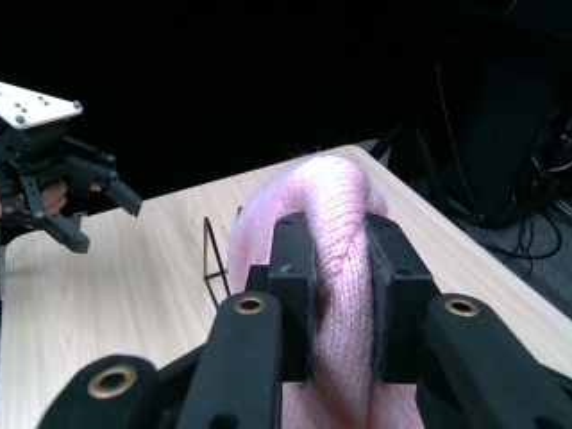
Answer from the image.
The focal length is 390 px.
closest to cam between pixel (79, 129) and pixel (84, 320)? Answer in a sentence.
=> Of pixel (79, 129) and pixel (84, 320), nearest the camera position is pixel (84, 320).
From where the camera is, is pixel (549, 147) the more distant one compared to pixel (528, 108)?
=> yes
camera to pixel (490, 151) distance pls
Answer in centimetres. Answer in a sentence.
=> From the viewpoint of this photo, pixel (490, 151) is 142 centimetres away.
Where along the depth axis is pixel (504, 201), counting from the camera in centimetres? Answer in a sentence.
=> In camera coordinates, pixel (504, 201) has a depth of 145 centimetres.
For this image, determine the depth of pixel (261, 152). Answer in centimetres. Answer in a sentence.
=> Relative to the camera, pixel (261, 152) sits at a depth of 144 centimetres.
